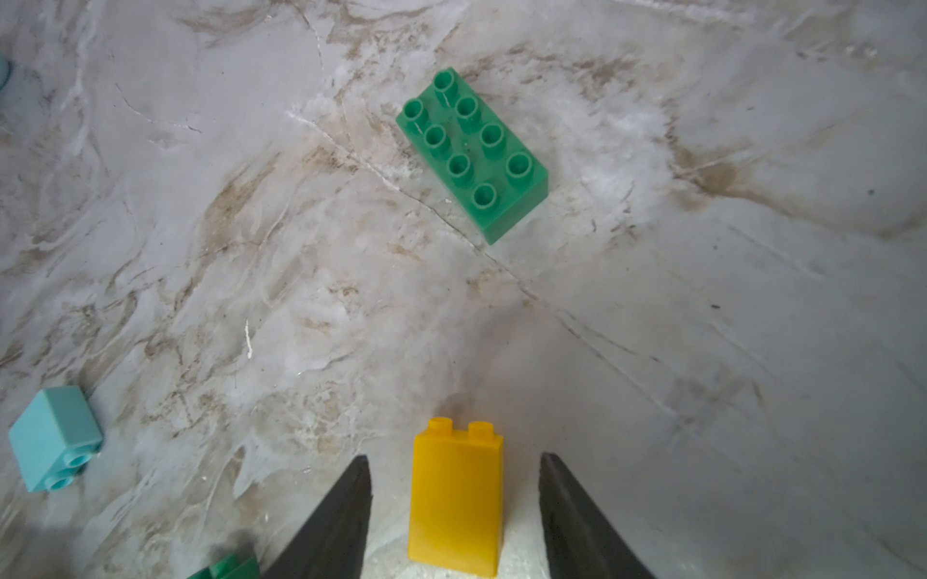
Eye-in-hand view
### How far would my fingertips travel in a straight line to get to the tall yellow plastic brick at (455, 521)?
~2.9cm

